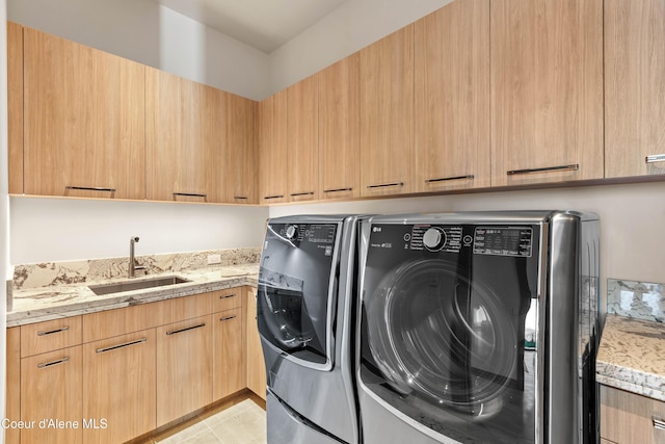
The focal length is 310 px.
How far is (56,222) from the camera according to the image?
2.04m

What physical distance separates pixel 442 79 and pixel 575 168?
2.35 ft

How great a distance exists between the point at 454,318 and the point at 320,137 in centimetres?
152

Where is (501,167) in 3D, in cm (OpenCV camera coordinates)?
(74, -24, 134)

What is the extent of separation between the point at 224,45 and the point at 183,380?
110 inches

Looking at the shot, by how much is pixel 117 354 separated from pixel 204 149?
58.3 inches

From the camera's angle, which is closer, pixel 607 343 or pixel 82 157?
pixel 607 343

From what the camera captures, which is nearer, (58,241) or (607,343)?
(607,343)

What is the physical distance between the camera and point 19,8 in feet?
6.27

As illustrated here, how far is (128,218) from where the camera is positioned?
232 cm

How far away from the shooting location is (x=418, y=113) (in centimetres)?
160

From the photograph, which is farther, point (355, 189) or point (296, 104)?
point (296, 104)

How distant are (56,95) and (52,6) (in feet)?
2.54

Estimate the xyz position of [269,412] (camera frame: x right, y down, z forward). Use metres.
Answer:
(-0.35, 1.05, 1.70)

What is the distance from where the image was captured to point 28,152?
1.68m

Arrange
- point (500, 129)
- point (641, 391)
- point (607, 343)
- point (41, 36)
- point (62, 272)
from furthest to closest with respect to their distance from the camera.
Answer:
point (62, 272), point (41, 36), point (500, 129), point (607, 343), point (641, 391)

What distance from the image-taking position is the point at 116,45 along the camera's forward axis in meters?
2.27

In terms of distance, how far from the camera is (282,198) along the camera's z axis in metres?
2.45

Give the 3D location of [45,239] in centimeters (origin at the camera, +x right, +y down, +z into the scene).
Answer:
(-187, 11, 200)

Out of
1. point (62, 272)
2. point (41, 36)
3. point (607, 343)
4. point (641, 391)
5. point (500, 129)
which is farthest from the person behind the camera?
point (62, 272)

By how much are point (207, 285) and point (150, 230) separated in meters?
0.77

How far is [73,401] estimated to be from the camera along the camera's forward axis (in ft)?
5.24

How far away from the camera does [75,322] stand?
1.60m
